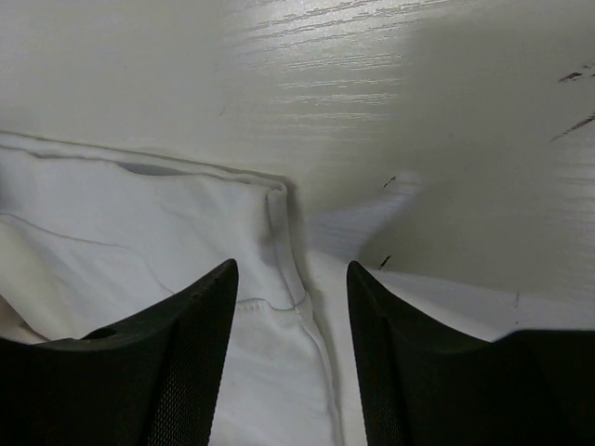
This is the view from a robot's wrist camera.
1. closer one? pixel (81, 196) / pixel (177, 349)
pixel (177, 349)
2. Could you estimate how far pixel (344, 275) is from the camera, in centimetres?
about 16.0 centimetres
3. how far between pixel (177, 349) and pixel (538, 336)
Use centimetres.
about 6.9 centimetres
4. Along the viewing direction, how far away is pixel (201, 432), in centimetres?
about 9.7 centimetres
